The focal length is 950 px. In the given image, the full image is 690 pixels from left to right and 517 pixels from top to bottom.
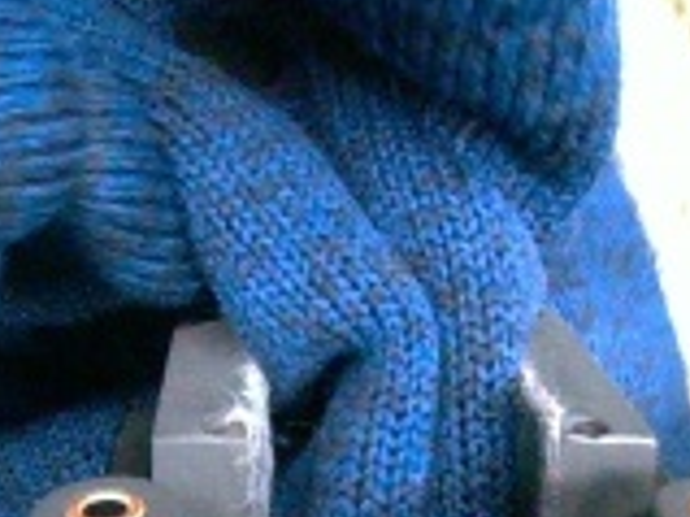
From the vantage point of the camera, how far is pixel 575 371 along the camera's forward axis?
8.7cm

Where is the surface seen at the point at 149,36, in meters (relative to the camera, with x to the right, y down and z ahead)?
(-0.018, -0.020, 0.087)

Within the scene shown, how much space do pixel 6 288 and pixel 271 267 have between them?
0.027 metres

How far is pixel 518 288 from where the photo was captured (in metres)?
0.088

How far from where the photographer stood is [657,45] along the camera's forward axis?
18.2cm

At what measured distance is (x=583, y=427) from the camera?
7.9 centimetres

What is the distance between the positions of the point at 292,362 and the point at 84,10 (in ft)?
0.122

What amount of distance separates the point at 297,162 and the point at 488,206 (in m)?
0.018

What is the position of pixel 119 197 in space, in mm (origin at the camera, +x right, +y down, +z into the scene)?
(-21, -6, 85)

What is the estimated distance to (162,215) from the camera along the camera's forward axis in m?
0.087

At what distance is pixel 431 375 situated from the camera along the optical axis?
84 mm

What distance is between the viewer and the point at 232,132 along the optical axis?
86 mm

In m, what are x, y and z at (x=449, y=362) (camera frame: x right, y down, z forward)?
(0.009, 0.010, 0.086)

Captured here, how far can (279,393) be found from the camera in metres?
0.087

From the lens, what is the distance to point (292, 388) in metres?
0.087

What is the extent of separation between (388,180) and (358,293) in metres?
0.012
